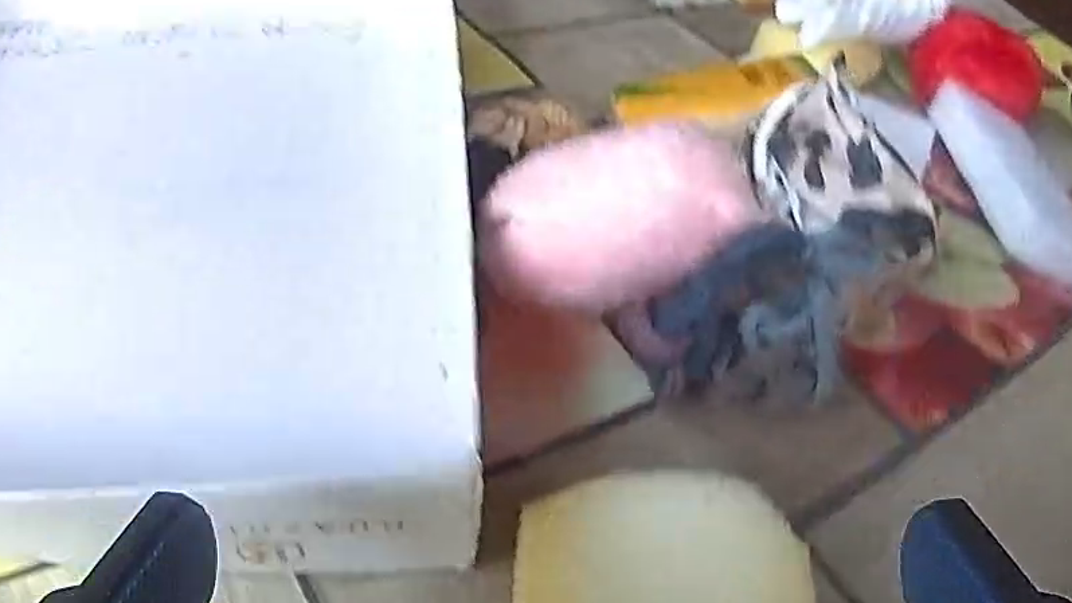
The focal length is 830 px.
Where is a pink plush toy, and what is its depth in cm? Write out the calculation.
Location: (594, 224)
Opposite edges: (587, 135), (642, 300)
Size in the image = √((642 − 587)² + (300 − 135)²) = 174 px
Actual size ≈ 4.6 cm
Depth = focal length × actual size / size in the image = 830 × 4.6 / 174 = 21.9 cm
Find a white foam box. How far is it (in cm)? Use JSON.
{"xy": [183, 145], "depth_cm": 27.8}
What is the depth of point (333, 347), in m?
0.212
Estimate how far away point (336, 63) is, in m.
0.331
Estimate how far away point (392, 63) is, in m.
0.332
